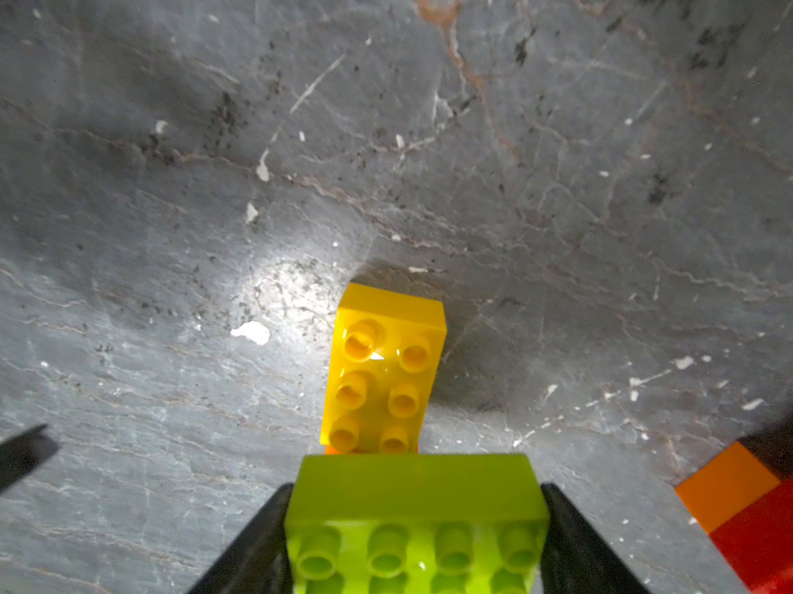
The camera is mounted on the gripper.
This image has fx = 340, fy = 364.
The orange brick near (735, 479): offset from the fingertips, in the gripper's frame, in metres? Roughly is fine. Right by 0.12 metres; down by 0.03 metres; forward by 0.03 metres
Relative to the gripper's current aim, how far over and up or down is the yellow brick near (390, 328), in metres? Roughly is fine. Left by 0.01 metres; up by 0.04 metres
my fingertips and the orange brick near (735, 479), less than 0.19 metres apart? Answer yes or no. Yes
